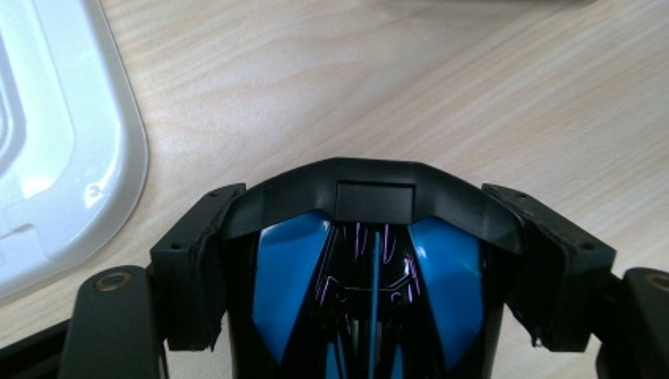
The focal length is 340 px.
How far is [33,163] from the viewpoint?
126 mm

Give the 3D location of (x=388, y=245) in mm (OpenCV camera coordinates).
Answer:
(12, 12, 74)

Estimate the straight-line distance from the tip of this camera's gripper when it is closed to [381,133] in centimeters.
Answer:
3.6

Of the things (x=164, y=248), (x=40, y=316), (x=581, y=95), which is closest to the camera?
(x=164, y=248)

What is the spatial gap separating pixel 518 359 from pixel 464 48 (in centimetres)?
12.2

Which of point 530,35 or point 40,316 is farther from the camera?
point 530,35

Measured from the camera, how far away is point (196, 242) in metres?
0.07

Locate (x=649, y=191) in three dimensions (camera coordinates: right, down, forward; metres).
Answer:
(0.126, 0.001, 0.135)

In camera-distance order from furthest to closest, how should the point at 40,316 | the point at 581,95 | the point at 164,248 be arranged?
1. the point at 581,95
2. the point at 40,316
3. the point at 164,248

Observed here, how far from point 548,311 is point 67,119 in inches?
6.41

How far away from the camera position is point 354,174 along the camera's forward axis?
73mm

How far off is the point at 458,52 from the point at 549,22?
0.04 metres

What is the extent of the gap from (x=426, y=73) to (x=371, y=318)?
10.4 cm

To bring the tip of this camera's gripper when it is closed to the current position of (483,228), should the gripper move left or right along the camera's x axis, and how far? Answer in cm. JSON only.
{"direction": "right", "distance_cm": 2.2}

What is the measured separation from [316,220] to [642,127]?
15.0cm

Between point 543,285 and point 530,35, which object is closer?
point 543,285

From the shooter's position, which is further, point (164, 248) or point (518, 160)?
point (518, 160)

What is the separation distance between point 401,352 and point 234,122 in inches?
3.91

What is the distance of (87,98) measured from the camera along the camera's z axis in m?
0.12

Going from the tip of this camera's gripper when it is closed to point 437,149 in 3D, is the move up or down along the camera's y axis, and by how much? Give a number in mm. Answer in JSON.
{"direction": "up", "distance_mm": 22}

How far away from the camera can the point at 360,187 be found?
0.240 ft

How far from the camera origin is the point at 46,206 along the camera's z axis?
122mm

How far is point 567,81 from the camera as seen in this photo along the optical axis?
0.466 feet

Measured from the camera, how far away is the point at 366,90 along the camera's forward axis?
13.7 cm

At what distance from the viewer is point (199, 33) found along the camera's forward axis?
0.14 meters

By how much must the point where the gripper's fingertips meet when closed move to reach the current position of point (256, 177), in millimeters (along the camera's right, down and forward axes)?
(-39, -11, 16)

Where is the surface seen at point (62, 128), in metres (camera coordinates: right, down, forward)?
(-0.101, -0.023, 0.127)
